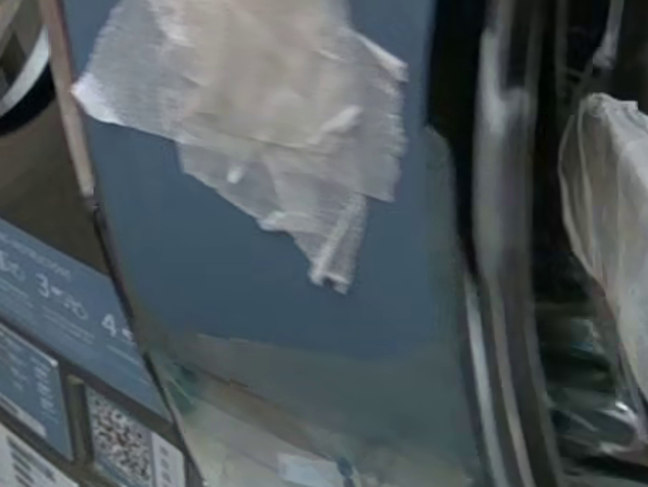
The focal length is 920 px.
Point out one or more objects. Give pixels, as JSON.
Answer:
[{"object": "door", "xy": [508, 230]}]

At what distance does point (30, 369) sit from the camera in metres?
0.666

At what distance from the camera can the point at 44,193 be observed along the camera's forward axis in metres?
0.551

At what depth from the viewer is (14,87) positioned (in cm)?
50.3

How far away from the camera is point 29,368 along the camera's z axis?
0.666 m

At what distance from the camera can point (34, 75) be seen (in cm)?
48.4

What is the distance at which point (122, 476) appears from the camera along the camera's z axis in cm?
65.8
